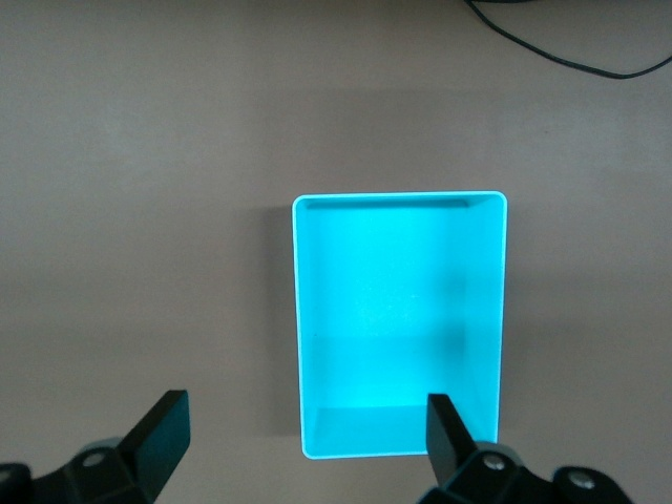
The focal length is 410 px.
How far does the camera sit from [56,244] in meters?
0.546

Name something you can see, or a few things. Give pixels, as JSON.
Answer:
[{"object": "cable", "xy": [565, 62]}]

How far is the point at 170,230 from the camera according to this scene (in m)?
0.546

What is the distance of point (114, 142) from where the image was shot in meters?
0.529

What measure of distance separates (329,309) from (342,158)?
0.671 ft

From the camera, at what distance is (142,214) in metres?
0.543

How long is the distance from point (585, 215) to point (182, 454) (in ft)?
1.908

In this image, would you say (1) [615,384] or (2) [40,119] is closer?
(2) [40,119]

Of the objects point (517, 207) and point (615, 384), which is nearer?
point (517, 207)

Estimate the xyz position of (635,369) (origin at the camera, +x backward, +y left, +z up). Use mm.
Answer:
(-585, -432, -168)

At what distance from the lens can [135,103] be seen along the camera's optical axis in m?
0.522

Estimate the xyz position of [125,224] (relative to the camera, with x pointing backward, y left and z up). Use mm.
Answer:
(-544, 287, 40)

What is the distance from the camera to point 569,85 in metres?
0.528

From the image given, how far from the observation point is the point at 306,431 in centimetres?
49.0

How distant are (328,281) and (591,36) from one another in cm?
46.8

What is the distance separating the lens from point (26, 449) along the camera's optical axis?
587mm

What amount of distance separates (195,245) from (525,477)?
1.681ft
